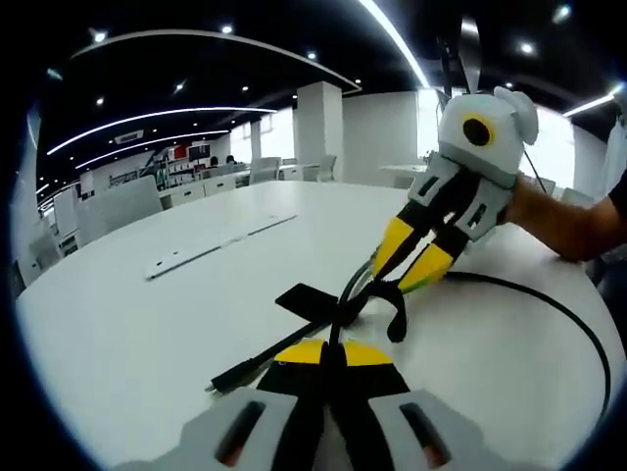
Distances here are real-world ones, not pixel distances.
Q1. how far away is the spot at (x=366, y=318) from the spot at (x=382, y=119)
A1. 524.4 centimetres

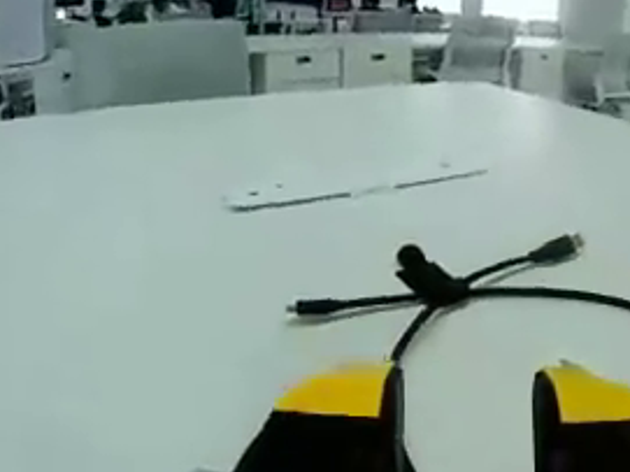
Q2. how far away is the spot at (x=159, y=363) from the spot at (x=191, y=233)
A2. 17.5 centimetres

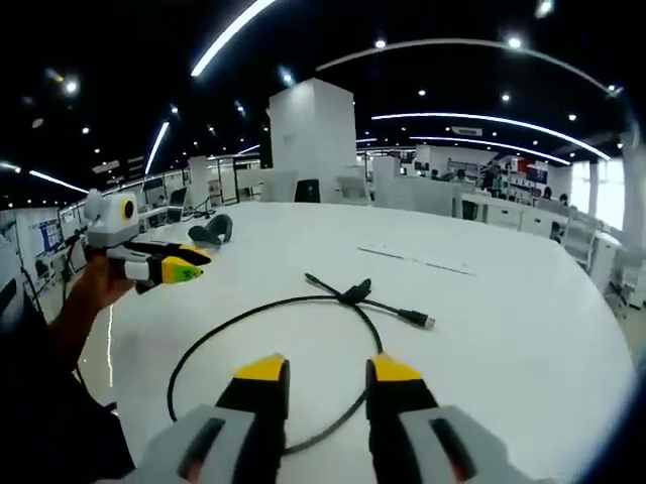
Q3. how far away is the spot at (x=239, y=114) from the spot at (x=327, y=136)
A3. 224.7 centimetres

